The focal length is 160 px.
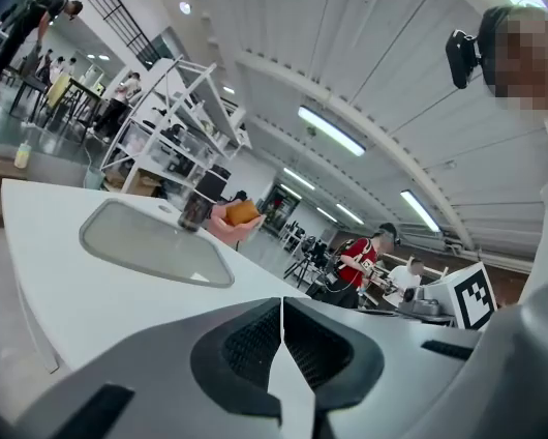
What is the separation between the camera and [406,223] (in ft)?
11.406

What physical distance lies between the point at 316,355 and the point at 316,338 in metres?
0.012

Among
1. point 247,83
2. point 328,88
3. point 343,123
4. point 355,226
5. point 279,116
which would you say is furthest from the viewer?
point 355,226

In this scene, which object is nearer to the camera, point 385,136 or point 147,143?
point 147,143

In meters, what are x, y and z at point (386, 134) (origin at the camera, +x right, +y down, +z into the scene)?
(1.637, -1.266, 1.821)

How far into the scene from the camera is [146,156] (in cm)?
139.1

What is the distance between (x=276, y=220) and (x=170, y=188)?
2959mm

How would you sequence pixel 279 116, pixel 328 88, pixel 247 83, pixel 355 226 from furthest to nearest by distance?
pixel 355 226, pixel 279 116, pixel 247 83, pixel 328 88

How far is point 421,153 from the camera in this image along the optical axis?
5.401 feet

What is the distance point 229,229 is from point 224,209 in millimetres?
471

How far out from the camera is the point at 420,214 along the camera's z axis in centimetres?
222.3

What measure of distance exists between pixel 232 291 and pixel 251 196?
483.9cm

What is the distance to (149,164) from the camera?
148.3cm

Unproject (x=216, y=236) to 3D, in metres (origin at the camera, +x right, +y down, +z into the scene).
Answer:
(-0.858, 0.255, 2.272)

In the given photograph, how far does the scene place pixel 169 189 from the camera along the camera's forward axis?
2.697 meters

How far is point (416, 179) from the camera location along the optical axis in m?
1.879

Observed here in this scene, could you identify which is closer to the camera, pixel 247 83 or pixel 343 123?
pixel 343 123

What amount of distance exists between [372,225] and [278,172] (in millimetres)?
3410

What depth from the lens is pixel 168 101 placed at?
4.279 feet

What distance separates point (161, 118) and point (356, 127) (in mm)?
2545

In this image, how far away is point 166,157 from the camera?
1698 millimetres

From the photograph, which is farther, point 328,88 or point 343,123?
point 343,123

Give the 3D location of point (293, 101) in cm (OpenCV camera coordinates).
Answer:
(33.3, -217.8, 248.6)
